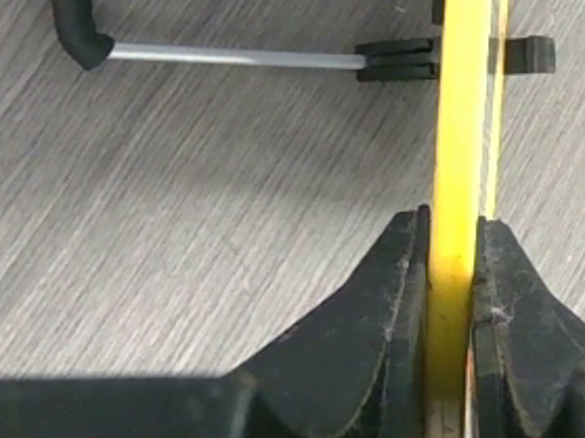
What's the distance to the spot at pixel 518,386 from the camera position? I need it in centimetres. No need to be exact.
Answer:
~8 cm.
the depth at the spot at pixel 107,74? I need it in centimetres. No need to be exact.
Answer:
~28 cm.
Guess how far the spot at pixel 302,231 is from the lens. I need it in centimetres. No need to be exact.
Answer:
~31 cm.
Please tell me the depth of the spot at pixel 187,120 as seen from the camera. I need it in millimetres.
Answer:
~288 mm.
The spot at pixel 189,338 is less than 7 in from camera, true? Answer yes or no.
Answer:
No.
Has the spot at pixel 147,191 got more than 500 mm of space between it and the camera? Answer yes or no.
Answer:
No.
